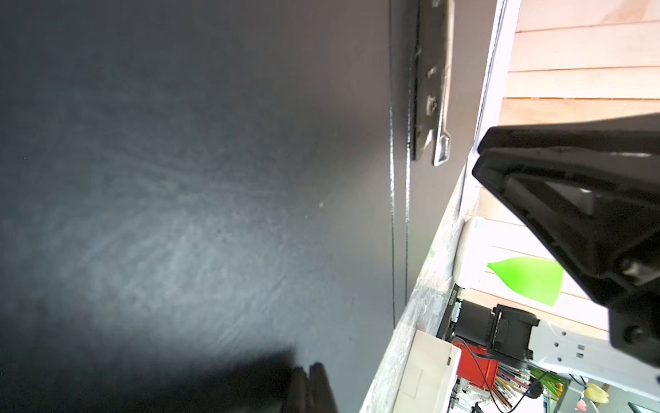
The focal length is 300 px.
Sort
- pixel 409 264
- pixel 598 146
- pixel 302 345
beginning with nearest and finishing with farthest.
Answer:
1. pixel 302 345
2. pixel 598 146
3. pixel 409 264

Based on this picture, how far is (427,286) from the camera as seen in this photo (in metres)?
0.299

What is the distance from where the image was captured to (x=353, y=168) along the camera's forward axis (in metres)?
0.100

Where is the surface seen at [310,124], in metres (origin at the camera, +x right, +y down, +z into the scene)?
(-0.005, -0.018, 0.072)

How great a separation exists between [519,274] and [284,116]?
0.705m

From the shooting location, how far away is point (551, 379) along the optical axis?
86.6cm

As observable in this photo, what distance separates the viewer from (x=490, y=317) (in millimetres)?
563

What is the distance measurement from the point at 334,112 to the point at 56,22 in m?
0.058

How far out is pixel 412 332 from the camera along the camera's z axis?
0.280m

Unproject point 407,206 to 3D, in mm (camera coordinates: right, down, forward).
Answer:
(41, 0, 167)

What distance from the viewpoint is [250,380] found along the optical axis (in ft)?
0.241

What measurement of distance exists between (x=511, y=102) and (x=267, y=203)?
78.6 centimetres

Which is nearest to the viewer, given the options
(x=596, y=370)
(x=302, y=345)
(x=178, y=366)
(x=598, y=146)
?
(x=178, y=366)

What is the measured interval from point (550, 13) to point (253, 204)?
0.791m

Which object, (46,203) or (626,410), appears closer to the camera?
(46,203)

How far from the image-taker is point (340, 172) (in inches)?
3.62

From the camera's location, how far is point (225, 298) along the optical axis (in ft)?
0.200

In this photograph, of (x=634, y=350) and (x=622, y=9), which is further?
(x=622, y=9)

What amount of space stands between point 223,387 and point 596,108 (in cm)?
82.3

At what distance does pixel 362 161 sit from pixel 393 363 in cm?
18.7

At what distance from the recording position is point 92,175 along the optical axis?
0.036 m

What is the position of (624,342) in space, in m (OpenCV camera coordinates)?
(0.121, 0.052, 0.133)
